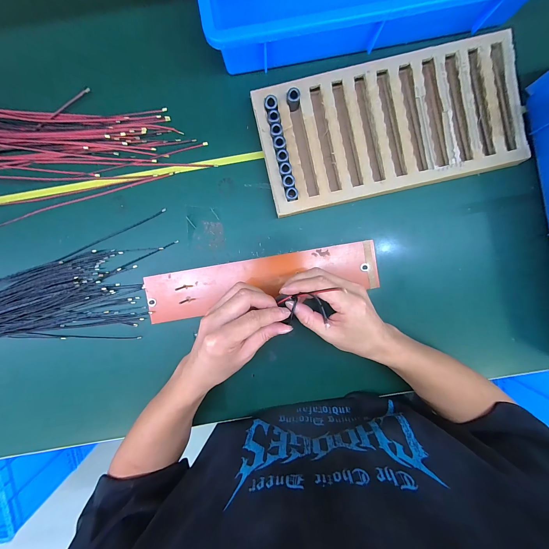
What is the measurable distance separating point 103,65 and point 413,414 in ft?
2.104

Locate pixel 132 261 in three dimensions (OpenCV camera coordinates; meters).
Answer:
(-0.215, -0.020, 0.373)

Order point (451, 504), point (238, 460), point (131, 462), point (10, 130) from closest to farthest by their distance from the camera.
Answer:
1. point (451, 504)
2. point (238, 460)
3. point (131, 462)
4. point (10, 130)

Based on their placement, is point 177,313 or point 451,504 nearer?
point 451,504

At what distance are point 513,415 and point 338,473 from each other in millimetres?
232

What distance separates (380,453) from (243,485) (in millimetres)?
145

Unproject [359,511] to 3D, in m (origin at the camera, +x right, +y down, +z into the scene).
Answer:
(0.070, 0.194, 0.203)

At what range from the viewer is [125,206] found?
0.371 metres

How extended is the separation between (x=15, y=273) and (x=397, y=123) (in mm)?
597

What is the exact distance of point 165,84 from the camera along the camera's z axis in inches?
14.20

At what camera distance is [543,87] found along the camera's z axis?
320mm

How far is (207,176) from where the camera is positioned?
0.369 m

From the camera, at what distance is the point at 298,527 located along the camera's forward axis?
0.194 metres

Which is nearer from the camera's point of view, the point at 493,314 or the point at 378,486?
the point at 378,486

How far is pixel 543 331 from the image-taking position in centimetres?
37.2

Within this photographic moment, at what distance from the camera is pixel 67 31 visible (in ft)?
1.170

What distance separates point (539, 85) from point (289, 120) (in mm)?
331

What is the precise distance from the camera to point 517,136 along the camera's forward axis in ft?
1.105

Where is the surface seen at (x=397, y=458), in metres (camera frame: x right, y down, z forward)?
(0.126, 0.189, 0.254)

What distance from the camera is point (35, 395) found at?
0.870m

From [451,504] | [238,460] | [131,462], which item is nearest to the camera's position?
[451,504]

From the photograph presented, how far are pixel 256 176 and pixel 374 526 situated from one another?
39.9 centimetres

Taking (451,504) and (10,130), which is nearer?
(451,504)
